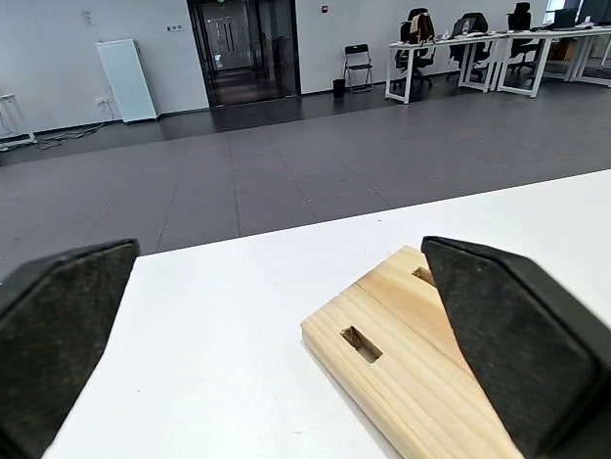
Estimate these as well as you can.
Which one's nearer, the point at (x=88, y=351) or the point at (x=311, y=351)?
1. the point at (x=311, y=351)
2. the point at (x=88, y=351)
2. the point at (x=88, y=351)
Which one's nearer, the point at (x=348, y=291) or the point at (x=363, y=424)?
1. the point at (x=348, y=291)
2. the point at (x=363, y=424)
2. the point at (x=363, y=424)
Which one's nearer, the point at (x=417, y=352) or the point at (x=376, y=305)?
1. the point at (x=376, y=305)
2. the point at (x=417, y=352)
2. the point at (x=417, y=352)
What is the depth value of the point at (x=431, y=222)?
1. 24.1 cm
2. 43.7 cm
2. 43.7 cm
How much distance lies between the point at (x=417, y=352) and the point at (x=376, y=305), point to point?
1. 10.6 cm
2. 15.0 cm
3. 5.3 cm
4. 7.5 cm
3. 5.3 cm
